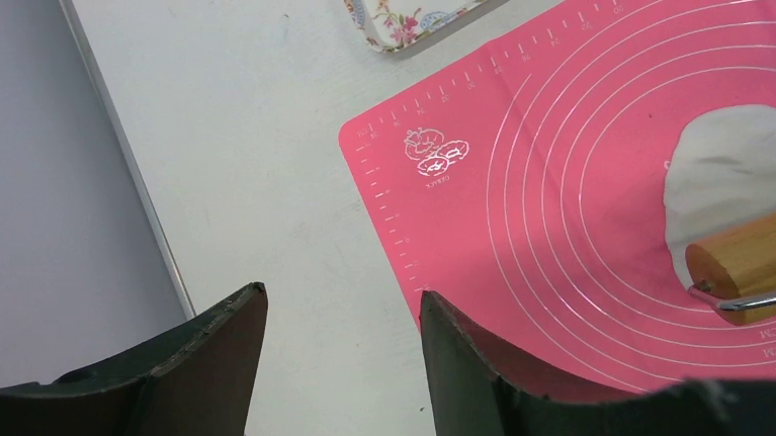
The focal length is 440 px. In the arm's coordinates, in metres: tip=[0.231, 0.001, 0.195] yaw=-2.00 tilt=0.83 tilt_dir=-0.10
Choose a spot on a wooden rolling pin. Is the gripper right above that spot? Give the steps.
Wooden rolling pin: pixel (735, 260)
Where the gripper would land: (435, 245)
Gap right in the picture ≈ 0.163 m
Gap up in the picture ≈ 0.004 m
Picture right, in the arm's axes = (cos(yaw), sin(yaw)) = (cos(-2.00), sin(-2.00)) = (-0.416, -0.909)
Picture up, in the arm's axes = (-sin(yaw), cos(yaw)) = (0.909, -0.416)
Move = gap right · picture right + gap up · picture up = 0.163 · (-0.416, -0.909) + 0.004 · (0.909, -0.416) = (-0.064, -0.150) m
New position = tip + move = (0.231, 0.001) + (-0.064, -0.150) = (0.167, -0.149) m
Length of the move = √((-0.064)² + (-0.150)²) = 0.163 m
Lined up (within 0.02 m)? 0.163 ≥ 0.02, so no
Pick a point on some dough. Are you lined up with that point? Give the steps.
Dough: pixel (725, 179)
Where the gripper would land: (435, 245)
Gap right in the picture ≈ 0.174 m
Gap up in the picture ≈ 0.048 m
Picture right, in the arm's axes = (cos(yaw), sin(yaw)) = (cos(-2.00), sin(-2.00)) = (-0.416, -0.909)
Picture up, in the arm's axes = (-sin(yaw), cos(yaw)) = (0.909, -0.416)
Move = gap right · picture right + gap up · picture up = 0.174 · (-0.416, -0.909) + 0.048 · (0.909, -0.416) = (-0.029, -0.178) m
New position = tip + move = (0.231, 0.001) + (-0.029, -0.178) = (0.202, -0.177) m
Length of the move = √((-0.029)² + (-0.178)²) = 0.180 m
Lined up (within 0.02 m)? 0.180 ≥ 0.02, so no
